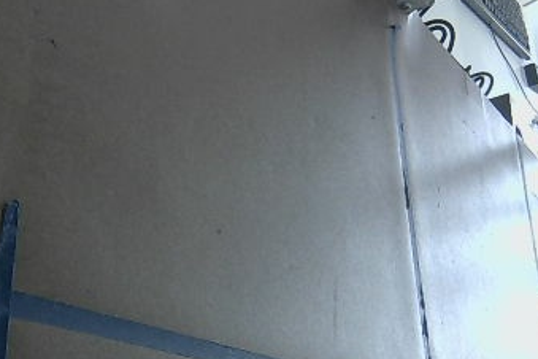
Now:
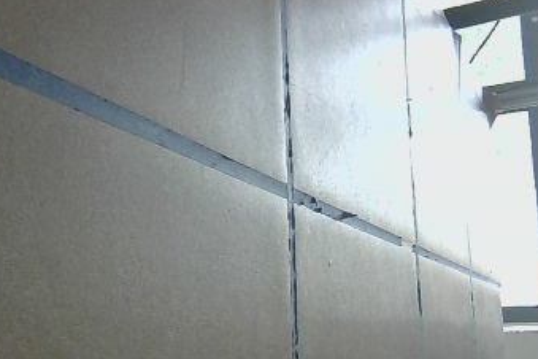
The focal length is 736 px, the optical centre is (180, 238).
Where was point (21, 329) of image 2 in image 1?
out of view
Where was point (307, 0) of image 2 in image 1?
[434, 230]
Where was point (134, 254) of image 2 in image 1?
out of view
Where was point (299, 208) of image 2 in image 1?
out of view
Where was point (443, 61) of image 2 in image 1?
out of view
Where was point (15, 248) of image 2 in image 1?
out of view
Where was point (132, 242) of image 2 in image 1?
out of view
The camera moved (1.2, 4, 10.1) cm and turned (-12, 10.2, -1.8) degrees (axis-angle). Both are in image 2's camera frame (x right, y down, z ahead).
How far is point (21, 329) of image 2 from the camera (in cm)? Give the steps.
Same point in image 1: out of view, so can't triangulate
Estimated depth ≈ 25.7 cm
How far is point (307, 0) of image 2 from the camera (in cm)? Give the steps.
Same point in image 1: (434, 230)
Lens distortion: small
Corrected for the turn = (434, 230) rotated by (12, -10.2, 1.8) degrees = (301, 83)
Shift in y = 83 − 0 = 83 px
Pixels from centre = 83 − 238 = -155 px
Depth = (focal length × move down − pixels from centre × move ahead) ÷ shift = (736 × 4 − (-155) × 10.1) ÷ 83 = (2944 − (-1565.5)) ÷ 83 = 4509.5 ÷ 83 = 54.3 cm
